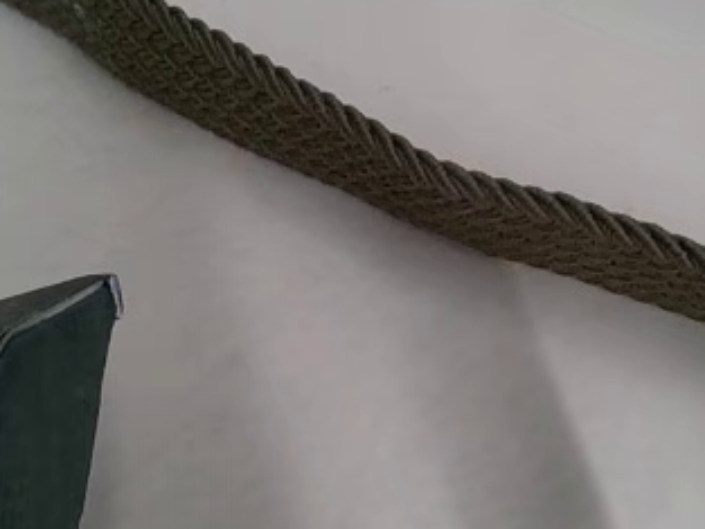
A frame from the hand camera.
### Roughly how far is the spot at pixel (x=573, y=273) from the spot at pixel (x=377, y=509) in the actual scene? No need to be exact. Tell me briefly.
About 0.05 m apart.

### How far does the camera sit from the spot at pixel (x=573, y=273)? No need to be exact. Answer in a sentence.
It's 0.14 m away.

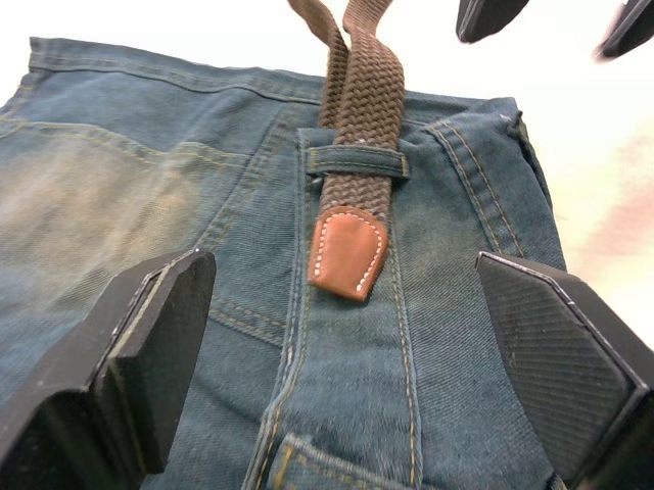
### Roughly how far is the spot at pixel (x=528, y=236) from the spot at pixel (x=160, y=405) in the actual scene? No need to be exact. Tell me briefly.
About 0.14 m apart.

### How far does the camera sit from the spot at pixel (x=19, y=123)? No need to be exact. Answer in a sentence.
It's 0.24 m away.

